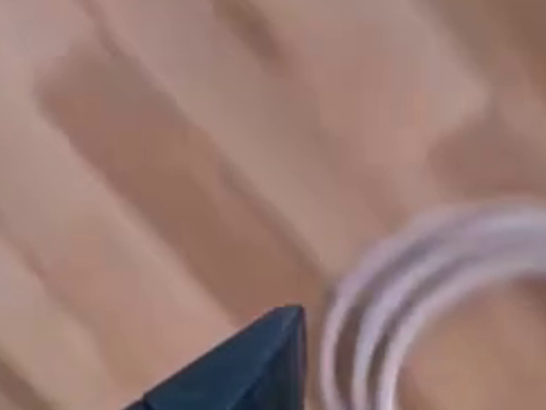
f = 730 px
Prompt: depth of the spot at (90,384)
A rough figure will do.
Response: 0.32 m

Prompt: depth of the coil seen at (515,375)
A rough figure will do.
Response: 0.27 m

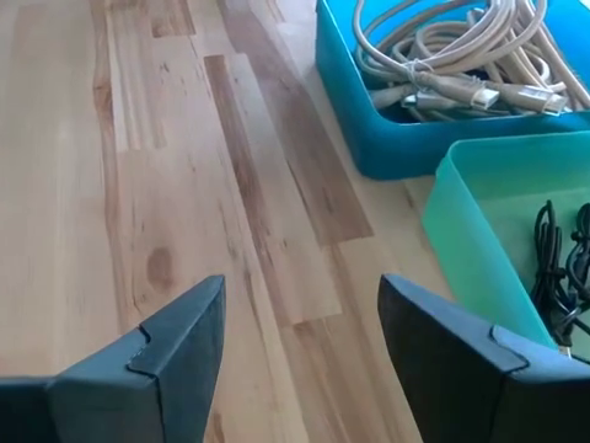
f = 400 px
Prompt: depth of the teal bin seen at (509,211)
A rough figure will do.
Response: 0.32 m

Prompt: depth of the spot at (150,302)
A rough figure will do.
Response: 0.25 m

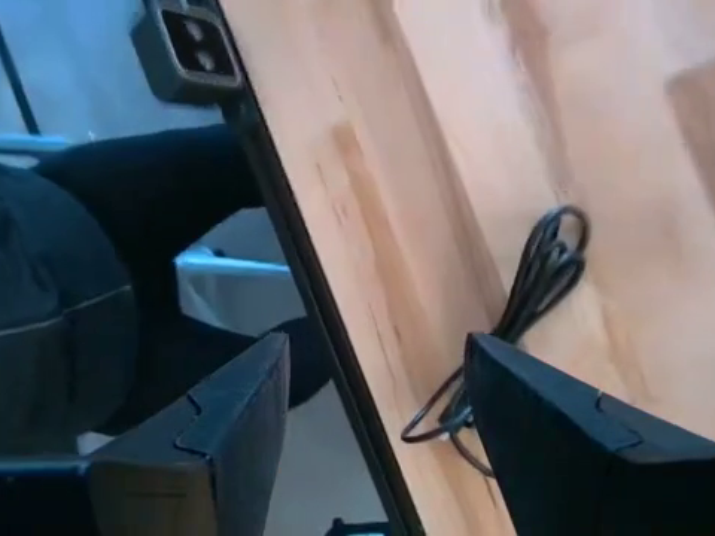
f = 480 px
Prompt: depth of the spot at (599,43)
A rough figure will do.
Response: 0.20 m

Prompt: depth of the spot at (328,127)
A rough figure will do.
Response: 0.27 m

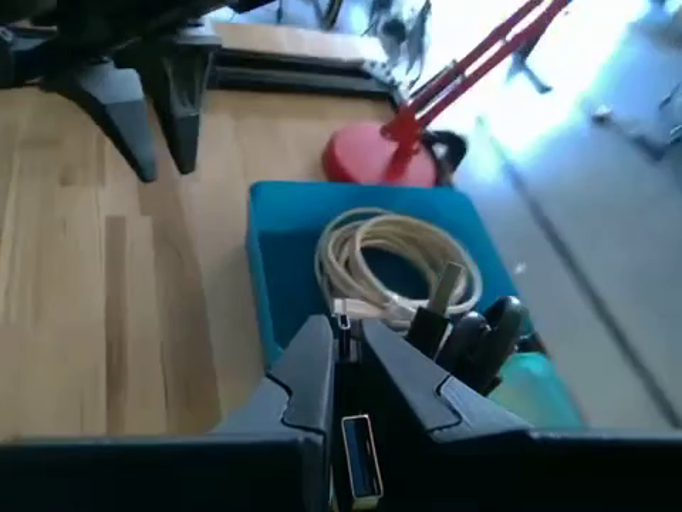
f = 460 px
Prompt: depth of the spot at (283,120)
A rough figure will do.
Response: 0.62 m

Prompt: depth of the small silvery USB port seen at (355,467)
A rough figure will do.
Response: 0.08 m

